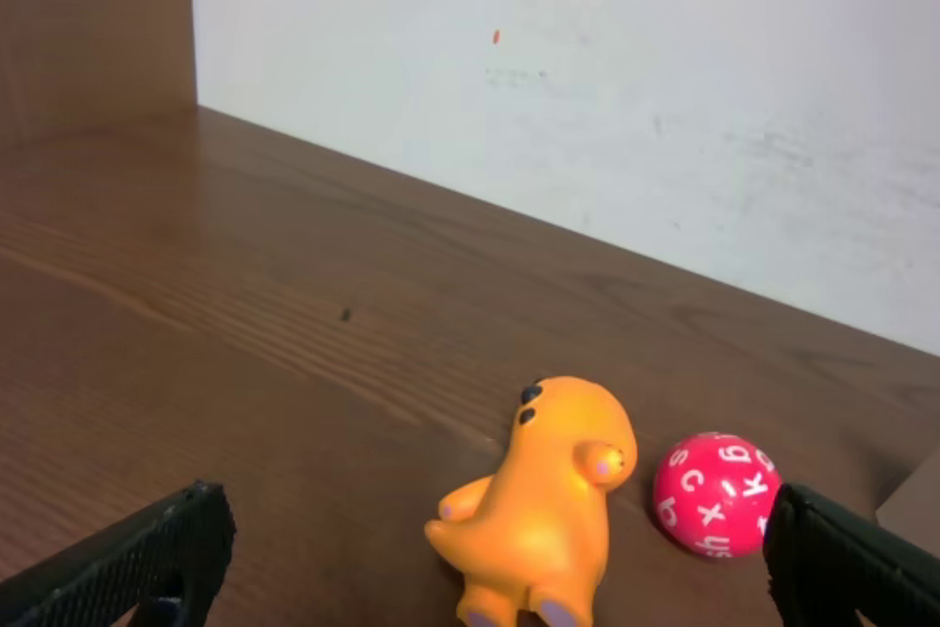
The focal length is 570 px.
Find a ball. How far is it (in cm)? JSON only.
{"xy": [719, 481], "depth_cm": 28.2}
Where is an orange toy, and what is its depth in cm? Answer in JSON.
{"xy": [523, 530], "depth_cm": 22.1}
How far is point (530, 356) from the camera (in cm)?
41.8
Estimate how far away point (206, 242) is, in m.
0.446
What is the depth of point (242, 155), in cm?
59.5
